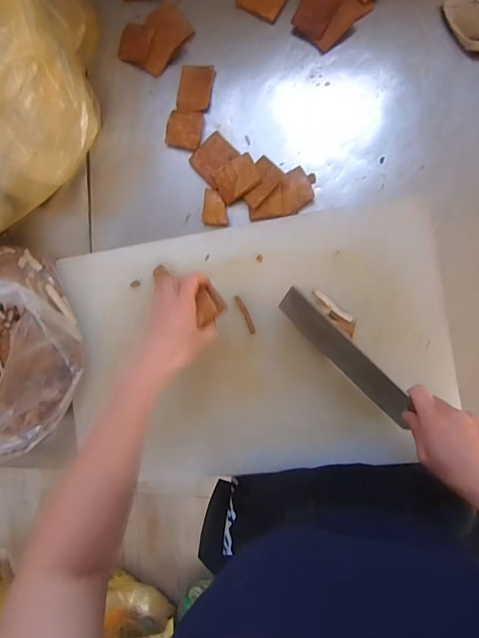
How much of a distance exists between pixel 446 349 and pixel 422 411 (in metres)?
0.14

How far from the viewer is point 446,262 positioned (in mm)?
531

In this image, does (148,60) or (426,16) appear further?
(148,60)

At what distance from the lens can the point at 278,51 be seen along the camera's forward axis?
1.875ft

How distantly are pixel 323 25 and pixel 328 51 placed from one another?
3.0cm

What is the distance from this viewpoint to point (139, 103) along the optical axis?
60.1cm

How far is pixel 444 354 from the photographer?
0.52m

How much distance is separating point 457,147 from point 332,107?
17.4 cm

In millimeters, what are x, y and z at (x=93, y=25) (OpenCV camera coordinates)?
(-212, -428, 593)

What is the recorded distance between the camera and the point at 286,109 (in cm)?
57.7

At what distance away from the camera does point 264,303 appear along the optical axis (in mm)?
566

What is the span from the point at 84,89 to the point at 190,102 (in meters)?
0.15

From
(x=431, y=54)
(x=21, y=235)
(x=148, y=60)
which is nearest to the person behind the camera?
(x=431, y=54)

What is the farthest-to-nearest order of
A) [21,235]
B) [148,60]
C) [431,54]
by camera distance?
[21,235]
[148,60]
[431,54]

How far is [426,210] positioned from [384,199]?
55mm

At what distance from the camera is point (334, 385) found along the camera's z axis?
1.754 ft

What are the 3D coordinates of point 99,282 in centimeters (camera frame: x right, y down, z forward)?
(-20.7, -5.4, 60.3)

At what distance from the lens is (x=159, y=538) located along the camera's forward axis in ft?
4.54

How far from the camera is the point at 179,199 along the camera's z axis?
2.003 ft

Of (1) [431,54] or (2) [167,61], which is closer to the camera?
(1) [431,54]

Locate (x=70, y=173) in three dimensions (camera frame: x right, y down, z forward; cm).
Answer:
(-26.0, -22.4, 62.7)

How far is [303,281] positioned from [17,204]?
1.432 ft
